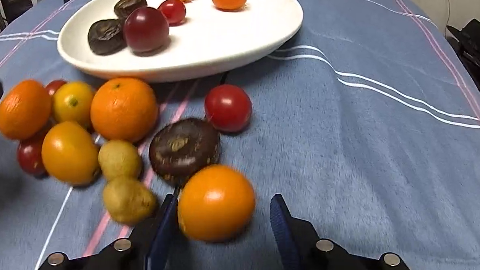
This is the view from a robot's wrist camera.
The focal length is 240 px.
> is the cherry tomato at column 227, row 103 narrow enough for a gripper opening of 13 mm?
No.
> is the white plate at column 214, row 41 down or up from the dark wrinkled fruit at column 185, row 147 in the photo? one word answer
up
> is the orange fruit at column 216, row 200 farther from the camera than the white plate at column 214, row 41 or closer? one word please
closer
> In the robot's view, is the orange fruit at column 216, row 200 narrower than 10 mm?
No.
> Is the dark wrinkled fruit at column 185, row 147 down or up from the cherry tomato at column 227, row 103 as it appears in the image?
down
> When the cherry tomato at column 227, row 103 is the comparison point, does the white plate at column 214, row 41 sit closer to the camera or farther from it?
farther
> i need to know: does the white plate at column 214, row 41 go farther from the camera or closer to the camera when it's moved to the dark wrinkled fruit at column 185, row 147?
closer
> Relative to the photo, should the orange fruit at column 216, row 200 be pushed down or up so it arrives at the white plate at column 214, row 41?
up
